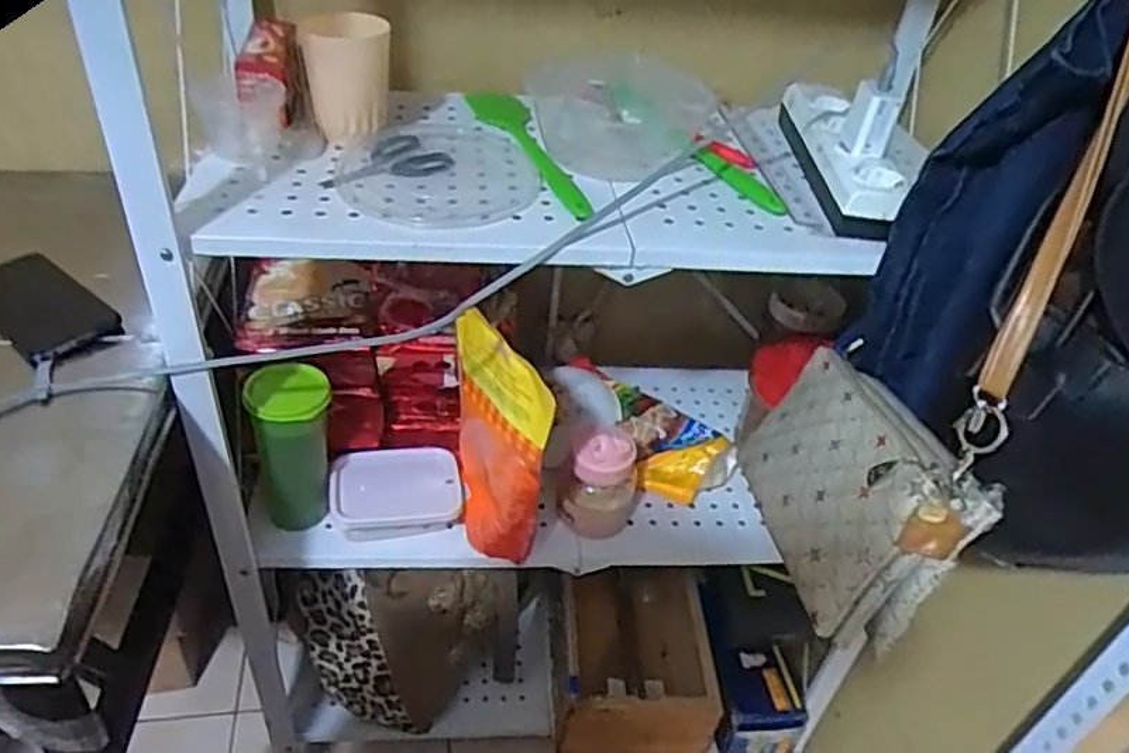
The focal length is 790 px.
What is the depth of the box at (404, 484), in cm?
83.4
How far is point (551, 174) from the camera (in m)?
0.710
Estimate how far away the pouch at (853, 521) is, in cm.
59.9
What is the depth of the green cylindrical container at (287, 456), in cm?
79.1
